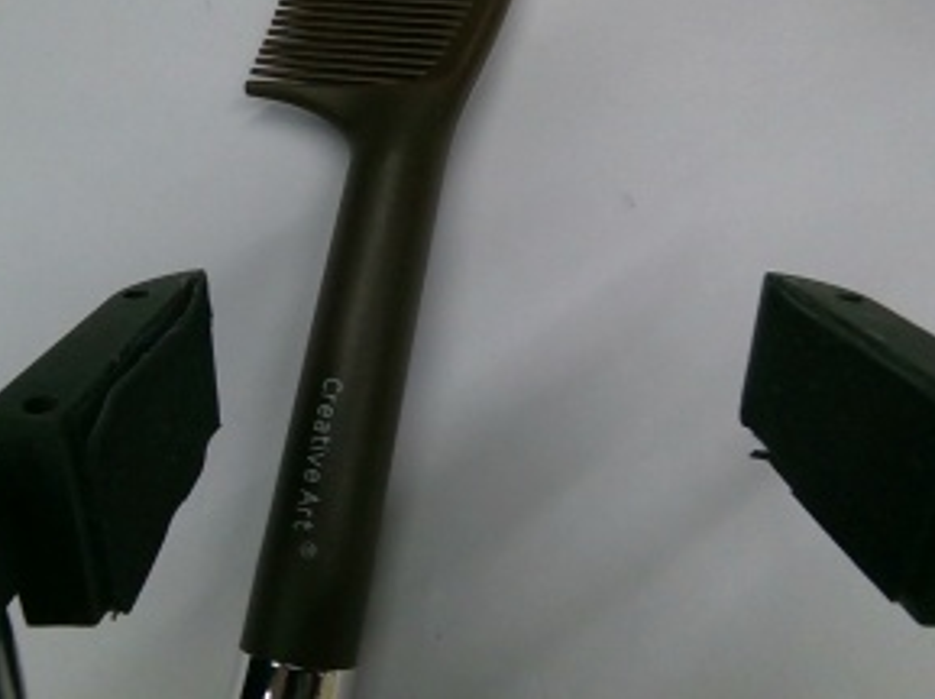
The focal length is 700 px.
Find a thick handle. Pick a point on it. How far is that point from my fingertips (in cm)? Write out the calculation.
Where the fingertips would meet: at (496, 323), depth ≈ 11.2 cm
Thick handle: at (312, 580), depth ≈ 11.3 cm
Ahead = object depth - fingertip depth = 11.3 - 11.2 = 0.1 cm
Right of the fingertips ≈ -3.0 cm
Down from the fingertips ≈ 4.2 cm
Total distance = sqrt(ahead^2 + right^2 + down^2) = sqrt(0.1^2 + (-3.0)^2 + 4.2^2) = 5.2 cm
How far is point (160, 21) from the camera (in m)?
0.160
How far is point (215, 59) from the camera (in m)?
0.157
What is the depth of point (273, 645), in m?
0.111
